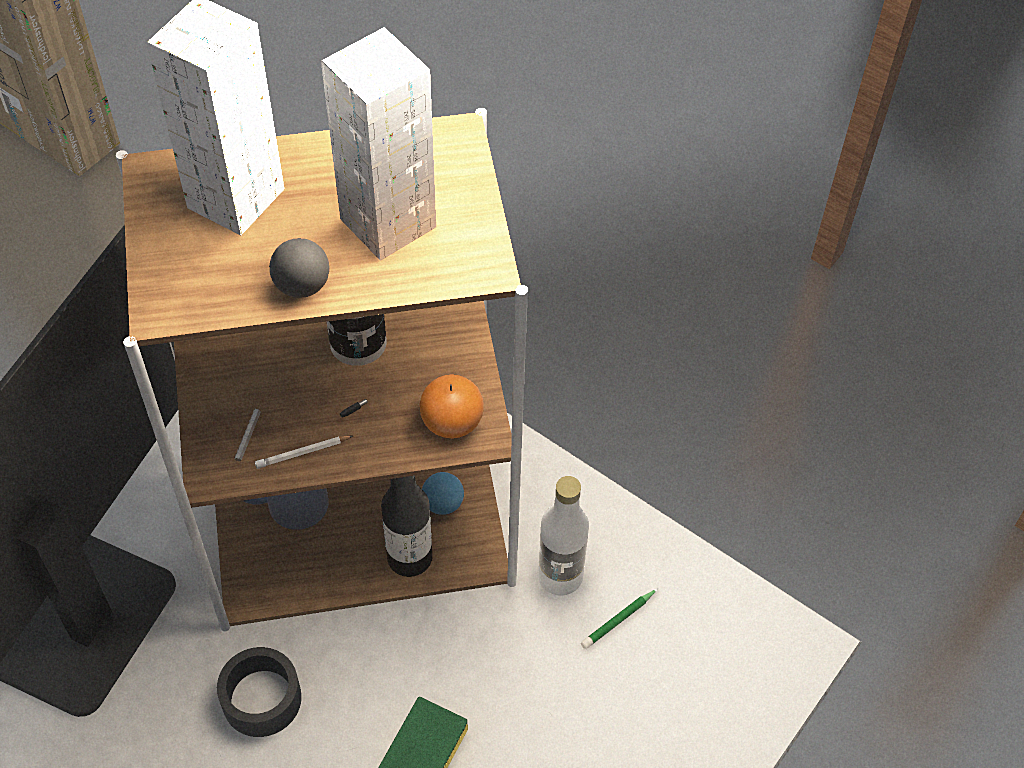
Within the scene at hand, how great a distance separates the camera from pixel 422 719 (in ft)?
6.04

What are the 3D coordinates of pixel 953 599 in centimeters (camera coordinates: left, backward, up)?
(-84.5, -288.0, -41.2)

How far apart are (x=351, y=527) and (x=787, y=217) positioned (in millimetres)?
1727

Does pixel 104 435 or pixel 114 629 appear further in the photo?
pixel 114 629

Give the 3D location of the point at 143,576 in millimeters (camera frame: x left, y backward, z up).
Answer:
(481, -1965, -251)

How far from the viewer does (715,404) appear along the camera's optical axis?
122.94 inches

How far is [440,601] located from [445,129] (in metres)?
0.67

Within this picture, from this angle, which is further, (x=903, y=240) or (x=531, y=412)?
(x=903, y=240)

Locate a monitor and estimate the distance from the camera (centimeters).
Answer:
[66,490], 176.1 centimeters

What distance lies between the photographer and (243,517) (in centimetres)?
201.7

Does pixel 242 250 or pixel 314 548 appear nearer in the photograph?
pixel 242 250

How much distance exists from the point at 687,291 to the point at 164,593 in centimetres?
164.4

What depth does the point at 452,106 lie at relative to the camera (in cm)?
358.8

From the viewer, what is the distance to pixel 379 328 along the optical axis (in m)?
1.75

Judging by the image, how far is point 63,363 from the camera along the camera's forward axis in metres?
1.65

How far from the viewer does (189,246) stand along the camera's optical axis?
1.48 metres

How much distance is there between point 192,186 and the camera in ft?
4.82

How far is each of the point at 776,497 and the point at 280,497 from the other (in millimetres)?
1346

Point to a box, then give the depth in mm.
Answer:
[381, 141], 1345 mm
